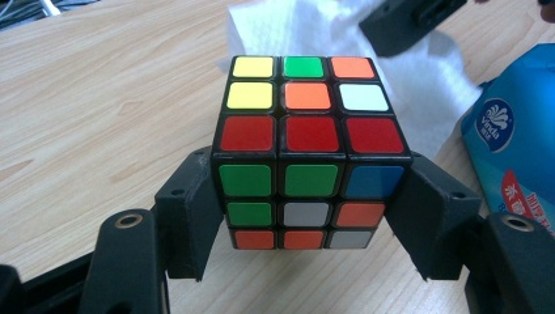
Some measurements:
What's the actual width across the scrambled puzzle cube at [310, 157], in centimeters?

5.1 centimeters.

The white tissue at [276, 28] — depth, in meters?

0.128 meters.

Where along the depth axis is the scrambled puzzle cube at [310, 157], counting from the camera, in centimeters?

7.3 centimeters.

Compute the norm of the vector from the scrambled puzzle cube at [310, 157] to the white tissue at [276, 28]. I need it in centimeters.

8.1 centimeters.

